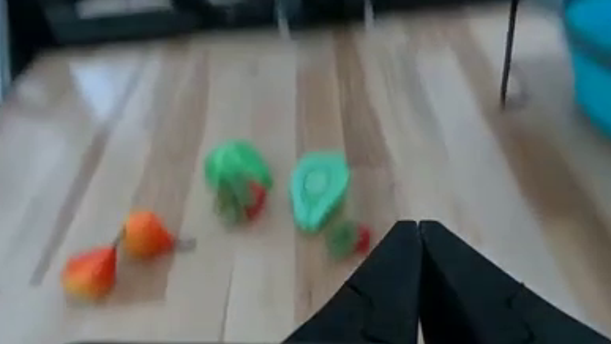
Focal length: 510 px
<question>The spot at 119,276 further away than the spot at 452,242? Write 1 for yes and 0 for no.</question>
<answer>1</answer>
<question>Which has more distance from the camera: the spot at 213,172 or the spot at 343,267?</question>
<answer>spot at 213,172</answer>
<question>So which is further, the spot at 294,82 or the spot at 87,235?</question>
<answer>spot at 294,82</answer>
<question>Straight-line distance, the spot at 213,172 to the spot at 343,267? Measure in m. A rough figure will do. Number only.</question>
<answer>0.14</answer>
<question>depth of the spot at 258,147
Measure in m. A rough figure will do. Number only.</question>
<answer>0.48</answer>
